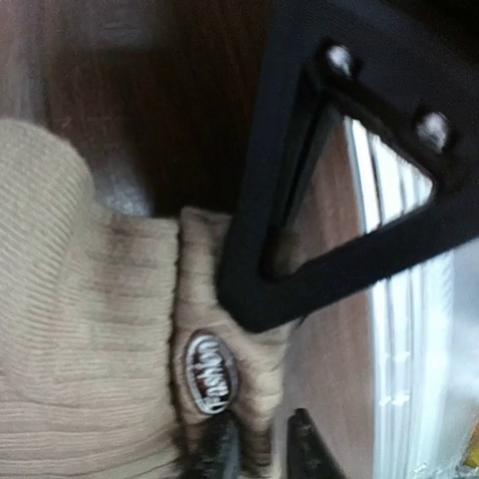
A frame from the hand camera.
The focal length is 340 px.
Question: With the gripper camera fixed, should the tan ribbed knit sock at (x=53, y=286) be shifted right or left to centre it horizontally?
Answer: right

Question: Image-space vertical direction needed to move the brown cuff at (x=226, y=366) onto the tan ribbed knit sock at (x=53, y=286): up or down?
Answer: up

Question: Which horizontal direction in the frame leads the tan ribbed knit sock at (x=53, y=286) to the brown cuff at (x=226, y=366)?
Answer: right

